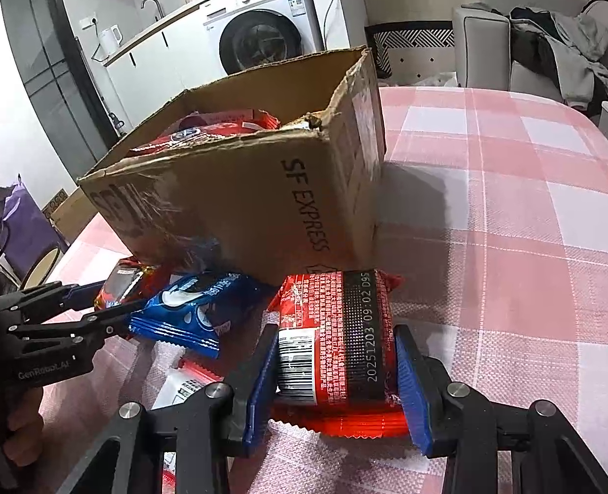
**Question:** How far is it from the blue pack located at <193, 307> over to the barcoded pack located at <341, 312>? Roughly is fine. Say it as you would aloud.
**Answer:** ten centimetres

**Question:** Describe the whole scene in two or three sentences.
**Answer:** A table covered with a pink and white checked cloth holds an open cardboard box with shiny packets inside and a few more packets in front of it. Black gripper jaws reach in from the bottom around a red and black packet, and another gripper is visible at the left. Behind the table are a white front-loading appliance, a counter and a grey seat with clothes piled on it.

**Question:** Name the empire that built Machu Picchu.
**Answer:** The Inca Empire

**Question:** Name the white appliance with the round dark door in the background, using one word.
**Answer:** Washer

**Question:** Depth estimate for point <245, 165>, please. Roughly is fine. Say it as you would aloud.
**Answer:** thirteen centimetres

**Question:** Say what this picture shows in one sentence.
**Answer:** A black gripper is holding a red and black packet in front of an open cardboard box on a table with a pink and white checked cloth.

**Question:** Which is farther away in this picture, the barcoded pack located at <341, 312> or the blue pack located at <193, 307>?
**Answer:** the blue pack

